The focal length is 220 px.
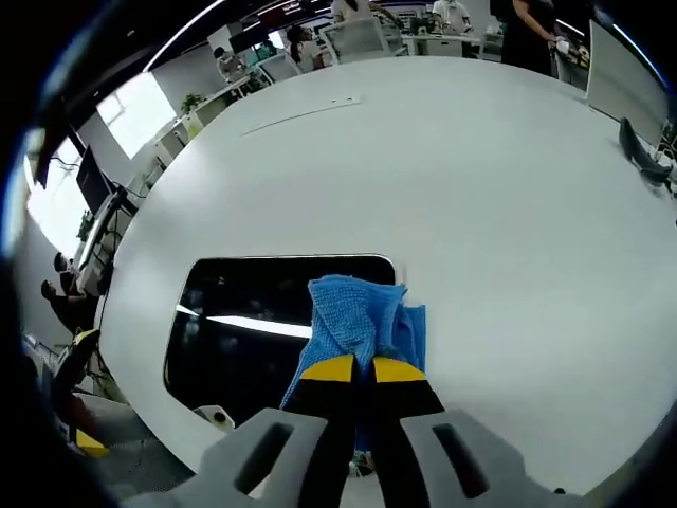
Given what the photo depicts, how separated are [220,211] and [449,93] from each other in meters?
0.47

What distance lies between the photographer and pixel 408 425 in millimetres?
60

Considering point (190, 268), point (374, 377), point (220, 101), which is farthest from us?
point (220, 101)

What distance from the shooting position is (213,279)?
19.7 cm

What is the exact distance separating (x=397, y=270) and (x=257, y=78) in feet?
14.26

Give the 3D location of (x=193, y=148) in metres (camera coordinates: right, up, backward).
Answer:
(-0.570, 0.394, -0.588)

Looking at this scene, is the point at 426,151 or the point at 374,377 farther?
the point at 426,151

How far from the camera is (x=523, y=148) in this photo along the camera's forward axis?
20.4 cm

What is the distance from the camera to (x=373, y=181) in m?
0.22

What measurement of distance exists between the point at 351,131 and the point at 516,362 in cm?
33.6

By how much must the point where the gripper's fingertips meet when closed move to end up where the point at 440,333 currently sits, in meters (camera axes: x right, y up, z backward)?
(0.048, 0.005, -0.003)

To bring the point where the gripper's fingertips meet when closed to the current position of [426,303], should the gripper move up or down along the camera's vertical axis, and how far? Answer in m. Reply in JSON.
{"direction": "up", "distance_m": 0.024}

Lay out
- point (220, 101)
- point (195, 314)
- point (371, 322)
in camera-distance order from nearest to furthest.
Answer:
point (371, 322) < point (195, 314) < point (220, 101)

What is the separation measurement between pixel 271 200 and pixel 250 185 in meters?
0.07

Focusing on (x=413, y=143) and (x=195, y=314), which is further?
(x=413, y=143)

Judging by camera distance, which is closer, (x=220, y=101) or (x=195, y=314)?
(x=195, y=314)

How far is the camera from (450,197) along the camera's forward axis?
18.6 cm

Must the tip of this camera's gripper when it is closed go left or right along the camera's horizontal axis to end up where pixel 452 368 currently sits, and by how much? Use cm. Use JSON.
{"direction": "right", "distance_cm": 5.3}

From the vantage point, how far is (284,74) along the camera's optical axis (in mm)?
1461

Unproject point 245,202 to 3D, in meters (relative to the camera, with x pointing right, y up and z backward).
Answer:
(-0.135, 0.070, -0.260)

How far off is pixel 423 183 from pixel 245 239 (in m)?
0.19

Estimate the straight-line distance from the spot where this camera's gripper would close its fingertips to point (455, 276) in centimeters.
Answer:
7.9

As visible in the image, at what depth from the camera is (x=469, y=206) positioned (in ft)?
0.58

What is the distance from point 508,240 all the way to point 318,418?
0.18m

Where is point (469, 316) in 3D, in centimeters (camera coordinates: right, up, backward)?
(8.0, -4.0, -13.1)

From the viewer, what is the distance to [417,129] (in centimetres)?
26.3

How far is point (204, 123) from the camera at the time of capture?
2413 millimetres
